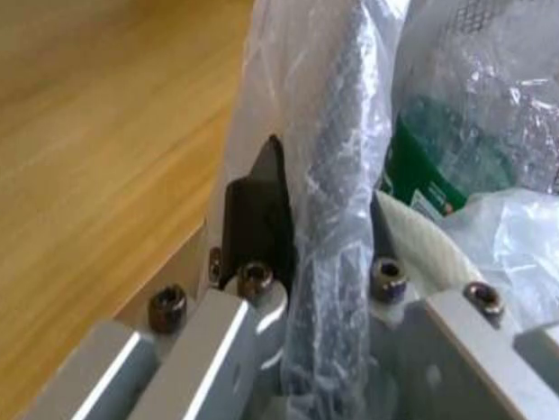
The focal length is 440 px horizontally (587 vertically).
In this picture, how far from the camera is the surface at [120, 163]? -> 37.5 cm
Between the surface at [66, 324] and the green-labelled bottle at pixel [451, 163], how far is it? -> 25.7 cm
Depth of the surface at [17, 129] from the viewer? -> 35.7 cm
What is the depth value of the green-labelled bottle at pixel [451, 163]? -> 19.2 cm
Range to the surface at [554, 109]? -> 18.6 cm
